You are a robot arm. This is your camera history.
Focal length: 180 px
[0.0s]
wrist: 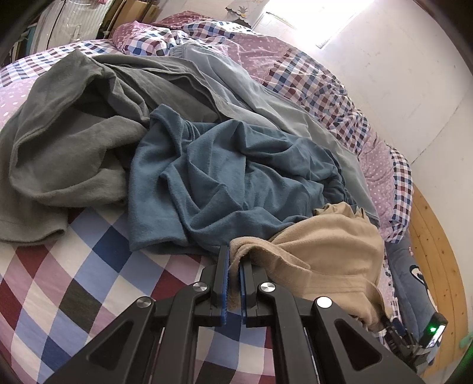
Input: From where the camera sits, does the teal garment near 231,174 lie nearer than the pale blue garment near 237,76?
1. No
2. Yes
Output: 2
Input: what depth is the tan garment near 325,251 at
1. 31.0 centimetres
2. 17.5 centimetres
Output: 2
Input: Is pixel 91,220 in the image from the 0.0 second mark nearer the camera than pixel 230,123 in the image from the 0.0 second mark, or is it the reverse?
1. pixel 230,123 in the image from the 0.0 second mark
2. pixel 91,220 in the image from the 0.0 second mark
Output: 2
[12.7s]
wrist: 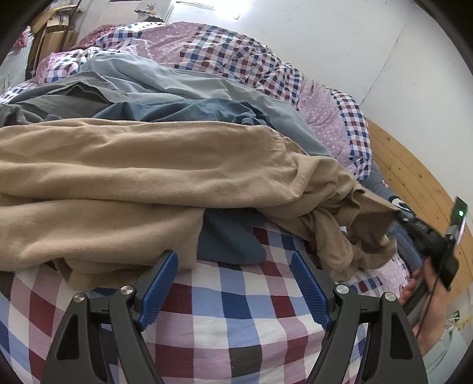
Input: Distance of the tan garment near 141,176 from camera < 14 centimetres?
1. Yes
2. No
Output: 1
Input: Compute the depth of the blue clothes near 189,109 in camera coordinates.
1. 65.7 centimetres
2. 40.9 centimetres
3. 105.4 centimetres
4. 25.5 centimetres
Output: 4
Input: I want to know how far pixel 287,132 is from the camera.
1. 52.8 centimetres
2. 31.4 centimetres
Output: 1
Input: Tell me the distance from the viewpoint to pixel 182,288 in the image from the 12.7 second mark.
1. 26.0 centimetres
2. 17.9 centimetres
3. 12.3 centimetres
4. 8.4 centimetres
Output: 3
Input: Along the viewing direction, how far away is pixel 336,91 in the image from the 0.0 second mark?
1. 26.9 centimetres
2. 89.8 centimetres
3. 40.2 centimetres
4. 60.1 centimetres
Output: 4
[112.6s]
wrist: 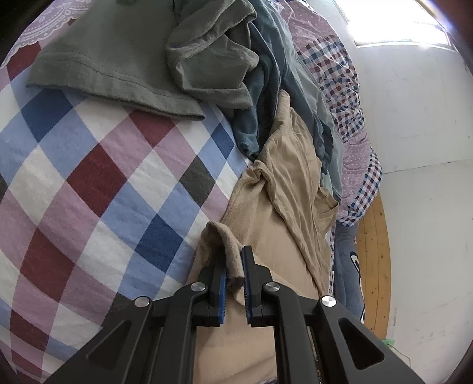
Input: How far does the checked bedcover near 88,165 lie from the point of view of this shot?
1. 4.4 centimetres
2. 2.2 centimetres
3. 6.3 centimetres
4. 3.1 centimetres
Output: 3
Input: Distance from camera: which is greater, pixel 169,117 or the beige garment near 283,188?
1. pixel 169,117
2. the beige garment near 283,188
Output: 2
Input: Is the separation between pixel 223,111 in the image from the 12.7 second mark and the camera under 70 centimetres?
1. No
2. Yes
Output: 2
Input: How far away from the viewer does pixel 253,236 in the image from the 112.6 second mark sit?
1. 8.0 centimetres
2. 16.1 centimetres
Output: 2
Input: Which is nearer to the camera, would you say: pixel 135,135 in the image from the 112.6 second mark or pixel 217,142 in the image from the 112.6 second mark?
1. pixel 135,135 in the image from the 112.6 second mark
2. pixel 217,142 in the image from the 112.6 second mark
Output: 1
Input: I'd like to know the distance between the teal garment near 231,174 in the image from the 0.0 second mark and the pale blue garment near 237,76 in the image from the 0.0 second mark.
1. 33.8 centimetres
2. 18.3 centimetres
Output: 1
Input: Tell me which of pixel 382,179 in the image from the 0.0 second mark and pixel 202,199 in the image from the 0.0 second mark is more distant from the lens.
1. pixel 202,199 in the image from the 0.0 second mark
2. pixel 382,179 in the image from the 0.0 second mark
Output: 2
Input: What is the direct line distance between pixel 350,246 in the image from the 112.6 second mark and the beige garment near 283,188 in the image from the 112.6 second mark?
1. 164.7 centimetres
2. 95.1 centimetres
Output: 2
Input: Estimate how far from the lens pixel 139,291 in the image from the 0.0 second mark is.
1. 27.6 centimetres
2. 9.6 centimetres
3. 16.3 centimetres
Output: 2
